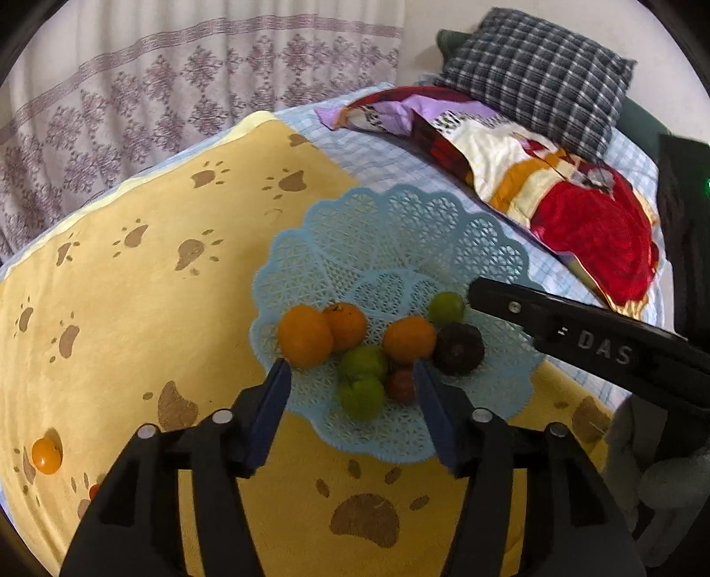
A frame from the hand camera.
depth of the patterned curtain near [178, 89]
Answer in centimeters. Format: JSON
Answer:
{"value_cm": 47.2}
Please tell me the depth of the yellow paw-print blanket near [133, 311] as seen from the camera. Answer in centimeters. Format: JSON
Answer:
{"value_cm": 21.0}
Give the depth of the green fruit near [362, 396] relative to the camera. Answer in centimeters. Format: JSON
Answer:
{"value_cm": 15.4}
Along the viewing direction, how far away is the light blue lattice plastic basket near [400, 231]? Answer in centimeters. Format: JSON
Answer:
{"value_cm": 24.8}
In the actual world, the surface at [516, 121] is how far from the green fruit near [362, 396]? Answer in centimeters. Format: JSON
Answer:
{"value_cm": 63.5}
Find the depth of the red fruit near [402, 385]. Answer in centimeters. Format: JSON
Answer:
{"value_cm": 17.3}
